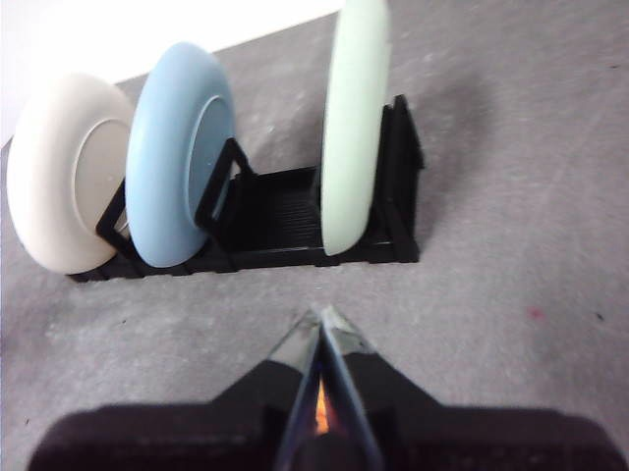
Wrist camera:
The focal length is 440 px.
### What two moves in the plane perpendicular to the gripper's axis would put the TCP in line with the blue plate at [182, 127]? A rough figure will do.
It's 10 cm left and 3 cm up in the gripper's frame.

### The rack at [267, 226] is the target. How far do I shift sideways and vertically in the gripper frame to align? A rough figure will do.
To center the rack at [267, 226] on the tool axis, the gripper moves 5 cm left and 8 cm down.

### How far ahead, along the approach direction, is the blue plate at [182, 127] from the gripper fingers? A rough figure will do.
Still 21 cm.

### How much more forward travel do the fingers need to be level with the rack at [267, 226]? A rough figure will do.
Approximately 30 cm.

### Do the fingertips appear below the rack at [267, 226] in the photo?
Yes.

